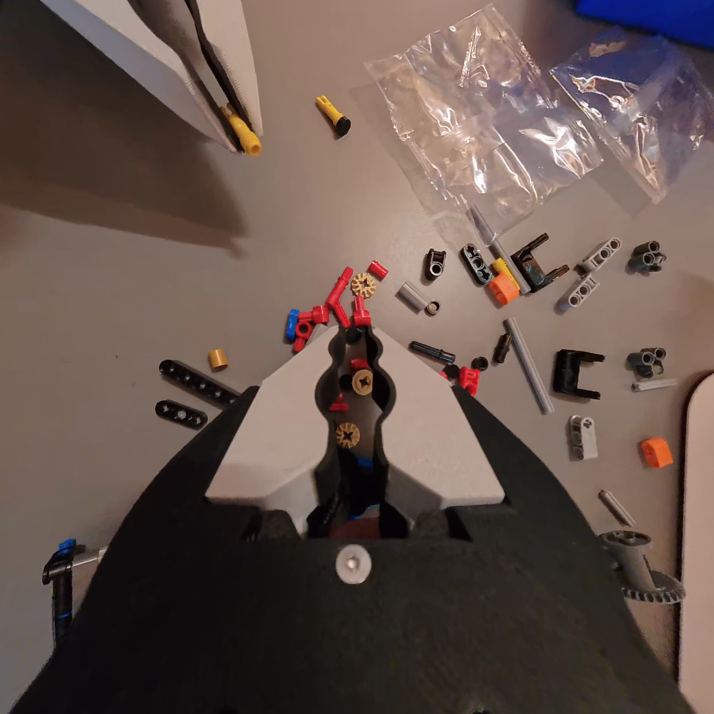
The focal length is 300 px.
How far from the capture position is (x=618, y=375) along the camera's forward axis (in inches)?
6.67

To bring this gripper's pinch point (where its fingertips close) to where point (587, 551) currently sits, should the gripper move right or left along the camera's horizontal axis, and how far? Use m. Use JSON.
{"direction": "right", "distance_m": 0.042}

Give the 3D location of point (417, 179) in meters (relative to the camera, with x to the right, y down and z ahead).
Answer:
(0.033, -0.096, 0.163)

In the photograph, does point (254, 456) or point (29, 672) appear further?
point (29, 672)

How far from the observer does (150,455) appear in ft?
0.471

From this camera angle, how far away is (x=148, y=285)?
0.482ft

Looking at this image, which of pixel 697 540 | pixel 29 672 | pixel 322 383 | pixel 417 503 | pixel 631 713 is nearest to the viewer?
pixel 631 713

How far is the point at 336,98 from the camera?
160 millimetres

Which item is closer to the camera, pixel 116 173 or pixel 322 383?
pixel 322 383

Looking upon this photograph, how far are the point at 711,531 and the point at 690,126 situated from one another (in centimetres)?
23.4

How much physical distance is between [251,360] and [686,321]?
24.7 cm

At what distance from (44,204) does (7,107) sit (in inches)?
1.95

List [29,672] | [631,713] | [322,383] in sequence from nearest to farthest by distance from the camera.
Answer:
[631,713] < [322,383] < [29,672]

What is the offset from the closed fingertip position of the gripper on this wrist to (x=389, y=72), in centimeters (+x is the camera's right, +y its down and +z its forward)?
(1.7, -14.0, 1.0)

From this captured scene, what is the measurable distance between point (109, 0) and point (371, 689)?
160 millimetres

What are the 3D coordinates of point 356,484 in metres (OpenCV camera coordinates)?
(0.000, 0.063, 0.149)

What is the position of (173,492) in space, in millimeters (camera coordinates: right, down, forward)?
(-39, 29, 64)

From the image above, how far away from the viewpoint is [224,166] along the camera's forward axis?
6.02 inches

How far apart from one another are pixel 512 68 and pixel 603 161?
74mm

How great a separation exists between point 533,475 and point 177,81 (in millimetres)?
149

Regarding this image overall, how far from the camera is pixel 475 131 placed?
0.542 feet

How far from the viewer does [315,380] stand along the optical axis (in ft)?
0.315

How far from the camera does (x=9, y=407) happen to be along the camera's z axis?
0.453ft

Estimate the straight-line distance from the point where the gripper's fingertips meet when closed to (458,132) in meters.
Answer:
0.122

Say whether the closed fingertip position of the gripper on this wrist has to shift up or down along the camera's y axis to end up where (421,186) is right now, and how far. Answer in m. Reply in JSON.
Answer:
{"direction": "up", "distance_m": 0.078}

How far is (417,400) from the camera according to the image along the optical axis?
3.51 inches

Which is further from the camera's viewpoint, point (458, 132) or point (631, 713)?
point (458, 132)
